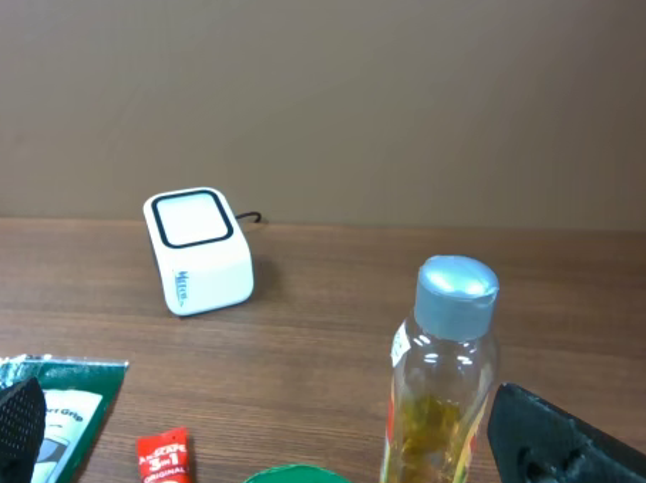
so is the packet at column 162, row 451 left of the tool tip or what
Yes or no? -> Yes.
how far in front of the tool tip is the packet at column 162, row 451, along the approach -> 5.4 inches.
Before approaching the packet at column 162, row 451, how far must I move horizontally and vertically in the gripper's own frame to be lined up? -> Left by 2.7 inches, then down by 7.0 inches.
